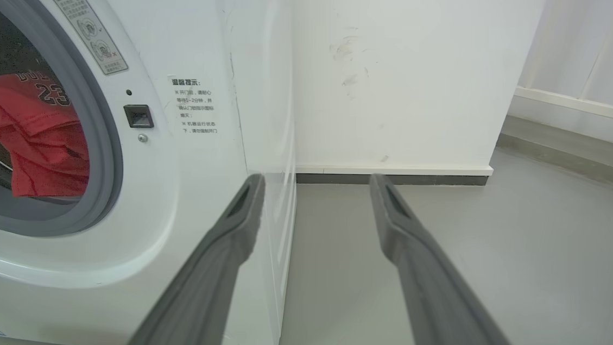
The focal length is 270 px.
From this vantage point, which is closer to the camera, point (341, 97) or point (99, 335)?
point (99, 335)

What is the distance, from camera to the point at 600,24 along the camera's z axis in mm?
965

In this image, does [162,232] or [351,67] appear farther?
[351,67]

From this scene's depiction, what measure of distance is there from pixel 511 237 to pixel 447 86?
478mm

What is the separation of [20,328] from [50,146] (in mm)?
424

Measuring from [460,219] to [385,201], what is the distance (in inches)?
33.92

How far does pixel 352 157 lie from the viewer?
936mm

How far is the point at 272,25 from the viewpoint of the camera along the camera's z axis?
0.39 m

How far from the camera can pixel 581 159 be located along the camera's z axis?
1.02 metres

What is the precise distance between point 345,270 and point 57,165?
593mm

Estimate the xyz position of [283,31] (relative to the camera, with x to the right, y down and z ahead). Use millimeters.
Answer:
(-43, -264, 496)

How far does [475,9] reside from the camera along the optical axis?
0.67 meters

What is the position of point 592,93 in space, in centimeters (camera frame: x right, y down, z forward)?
(124.6, -34.2, 107.4)

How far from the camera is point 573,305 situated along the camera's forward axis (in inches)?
22.50

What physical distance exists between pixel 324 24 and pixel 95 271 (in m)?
0.73

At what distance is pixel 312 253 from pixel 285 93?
425 mm

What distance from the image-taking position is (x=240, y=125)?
0.788ft

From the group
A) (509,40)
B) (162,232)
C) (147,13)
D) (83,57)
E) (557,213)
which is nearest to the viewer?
(147,13)

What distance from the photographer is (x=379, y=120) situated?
855mm

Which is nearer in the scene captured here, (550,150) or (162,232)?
(162,232)

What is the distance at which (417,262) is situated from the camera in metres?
0.07

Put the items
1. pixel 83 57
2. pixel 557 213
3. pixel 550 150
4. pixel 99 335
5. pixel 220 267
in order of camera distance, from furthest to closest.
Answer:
pixel 550 150
pixel 557 213
pixel 99 335
pixel 83 57
pixel 220 267

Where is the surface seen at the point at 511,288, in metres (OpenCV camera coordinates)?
(0.486, 0.276, 0.615)
